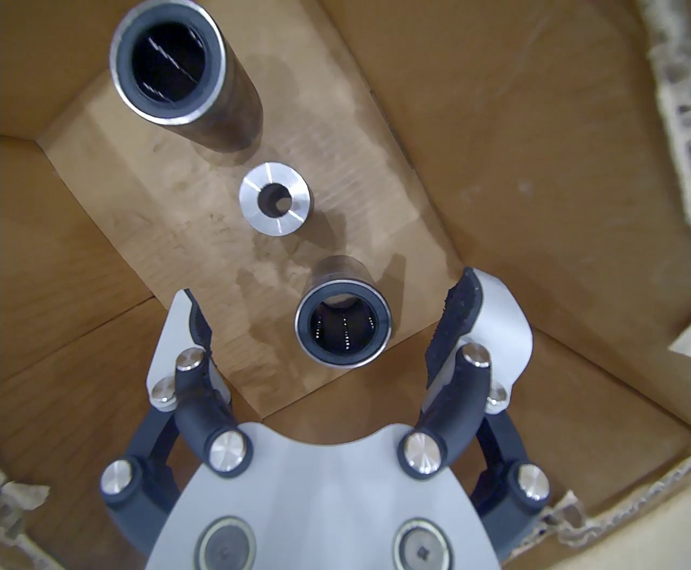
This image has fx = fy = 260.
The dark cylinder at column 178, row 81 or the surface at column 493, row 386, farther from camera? the dark cylinder at column 178, row 81
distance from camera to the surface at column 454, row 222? 168 millimeters
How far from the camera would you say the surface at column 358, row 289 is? 131 millimeters
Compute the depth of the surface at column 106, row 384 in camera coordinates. 133 millimeters
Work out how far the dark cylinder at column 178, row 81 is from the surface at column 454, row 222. 183 millimeters
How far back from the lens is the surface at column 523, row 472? 60 millimeters
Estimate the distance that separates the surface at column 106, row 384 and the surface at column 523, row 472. 187 millimeters
